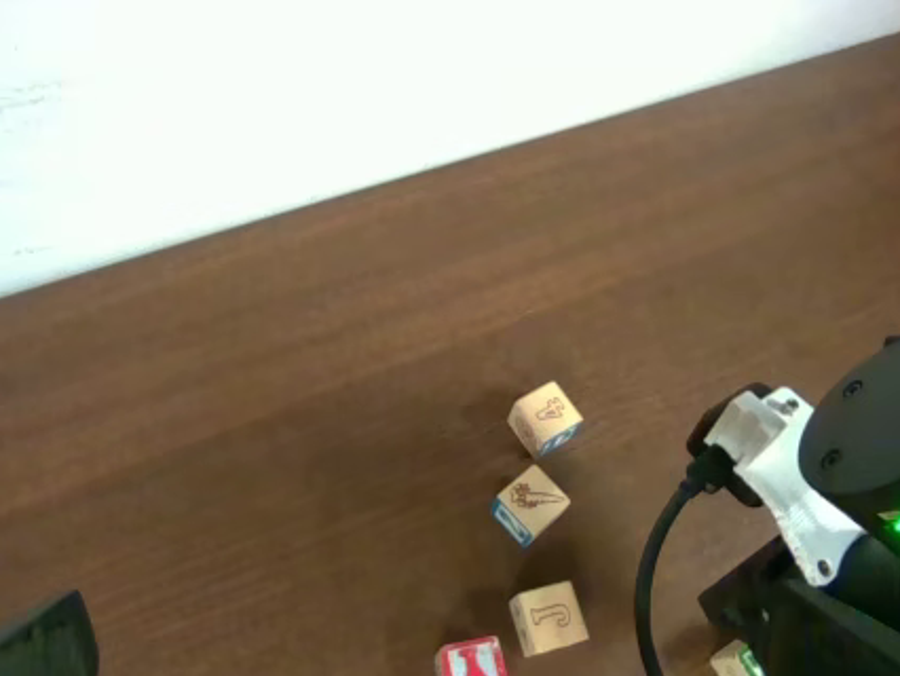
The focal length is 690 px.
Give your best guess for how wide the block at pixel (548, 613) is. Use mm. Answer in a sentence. The span of the block at pixel (548, 613) from edge to edge is 35 millimetres.
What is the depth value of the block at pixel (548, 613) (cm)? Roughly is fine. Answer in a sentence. The block at pixel (548, 613) is at a depth of 36 centimetres.
